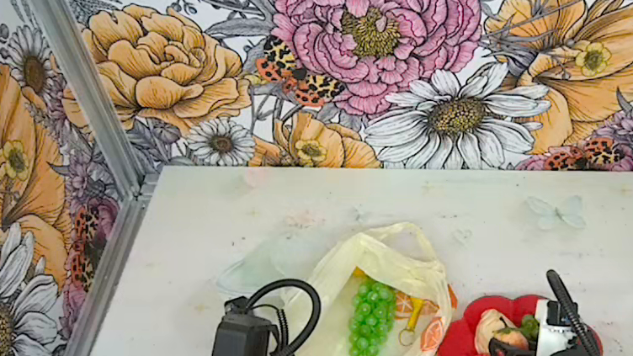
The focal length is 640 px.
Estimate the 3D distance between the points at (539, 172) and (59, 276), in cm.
88.2
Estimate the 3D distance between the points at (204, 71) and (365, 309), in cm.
50.3
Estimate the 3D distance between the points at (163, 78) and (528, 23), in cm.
62.6
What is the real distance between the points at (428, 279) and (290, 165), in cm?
43.7
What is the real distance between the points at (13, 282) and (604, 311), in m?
0.900
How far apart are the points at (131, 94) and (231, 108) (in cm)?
17.3
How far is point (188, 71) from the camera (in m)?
1.105
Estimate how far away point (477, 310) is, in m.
0.994
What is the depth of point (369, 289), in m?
1.007
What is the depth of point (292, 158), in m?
1.258
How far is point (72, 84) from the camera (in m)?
1.062
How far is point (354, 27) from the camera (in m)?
1.033
